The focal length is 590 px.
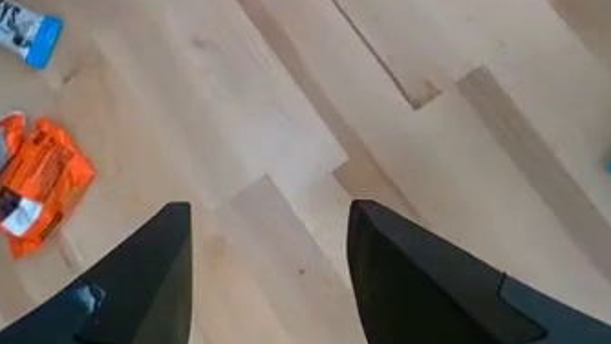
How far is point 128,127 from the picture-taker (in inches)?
14.16

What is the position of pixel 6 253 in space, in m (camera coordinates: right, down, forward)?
(-0.199, 0.055, 0.376)

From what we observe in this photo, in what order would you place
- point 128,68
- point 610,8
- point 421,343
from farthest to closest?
1. point 128,68
2. point 610,8
3. point 421,343

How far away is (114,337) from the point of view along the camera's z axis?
5.9 cm

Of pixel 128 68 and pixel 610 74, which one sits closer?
pixel 610 74

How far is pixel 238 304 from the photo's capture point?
35.7 cm

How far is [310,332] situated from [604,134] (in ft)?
0.620

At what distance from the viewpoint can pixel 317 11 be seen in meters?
0.340

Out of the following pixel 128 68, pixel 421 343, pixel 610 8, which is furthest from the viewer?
pixel 128 68

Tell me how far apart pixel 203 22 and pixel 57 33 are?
98mm

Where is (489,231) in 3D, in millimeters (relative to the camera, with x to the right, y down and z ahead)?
(96, 31, 334)

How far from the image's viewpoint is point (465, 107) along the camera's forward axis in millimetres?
332

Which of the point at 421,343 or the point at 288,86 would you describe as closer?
the point at 421,343

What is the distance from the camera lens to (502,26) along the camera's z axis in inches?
12.86

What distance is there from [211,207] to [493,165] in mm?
159

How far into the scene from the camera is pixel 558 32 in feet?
1.060

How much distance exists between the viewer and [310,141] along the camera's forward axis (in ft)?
1.131

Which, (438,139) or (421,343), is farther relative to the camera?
(438,139)

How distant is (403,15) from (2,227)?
276mm

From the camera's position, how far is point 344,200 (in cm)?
34.4

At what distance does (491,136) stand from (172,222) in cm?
26.8

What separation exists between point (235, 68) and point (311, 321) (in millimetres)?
153

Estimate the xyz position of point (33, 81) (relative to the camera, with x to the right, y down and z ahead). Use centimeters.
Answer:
(-17.8, -5.9, 36.7)
